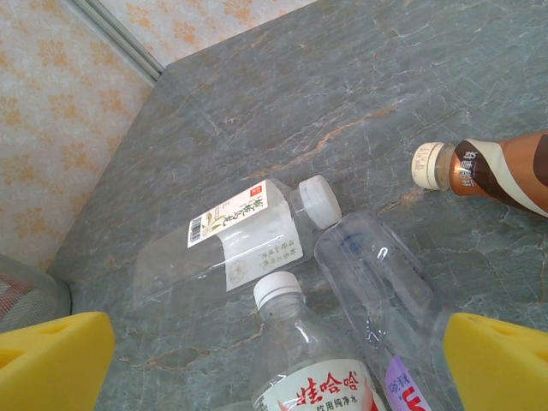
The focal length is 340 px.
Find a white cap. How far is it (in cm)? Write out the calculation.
Location: (278, 282)
Opposite edges: (254, 295), (296, 279)
Apparent size = sqrt((296 - 254)**2 + (295 - 279)**2) = 45 px
Physical size ~ 3.0 cm
Depth = focal length * physical size / apparent size = 340 * 3.0 / 45 = 22.7 cm
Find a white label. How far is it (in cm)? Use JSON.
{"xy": [252, 200], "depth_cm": 26.9}
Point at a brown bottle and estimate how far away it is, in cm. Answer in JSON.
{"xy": [507, 171], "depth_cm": 18.1}
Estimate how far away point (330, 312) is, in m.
0.239
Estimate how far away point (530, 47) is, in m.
0.260
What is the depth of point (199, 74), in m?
0.587
